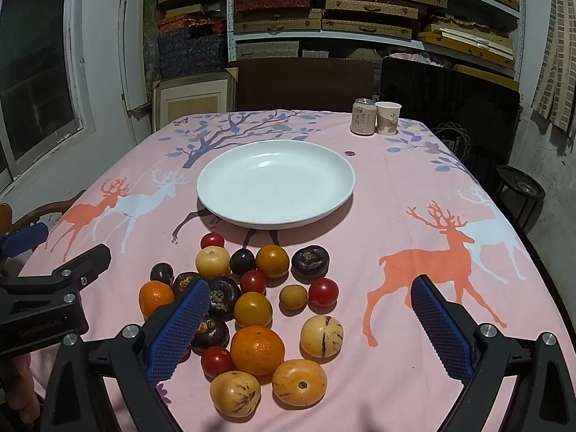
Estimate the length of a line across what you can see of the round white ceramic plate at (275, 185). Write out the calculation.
Physical span ≈ 25.2 cm
Edge pixels: (196, 184), (355, 184)
Span in pixels = 355 - 196 = 159 px
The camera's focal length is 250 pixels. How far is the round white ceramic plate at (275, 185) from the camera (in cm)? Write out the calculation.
Distance from the camera = focal length · physical span / span in pixels = 250 · 25.2 / 159 = 39.6 cm
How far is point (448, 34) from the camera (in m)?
1.05
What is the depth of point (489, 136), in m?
1.30
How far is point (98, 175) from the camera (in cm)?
110.6
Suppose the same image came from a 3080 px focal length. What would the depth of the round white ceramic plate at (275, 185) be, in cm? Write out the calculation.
Distance from the camera = focal length · physical span / span in pixels = 3080 · 25.2 / 159 = 488.2 cm
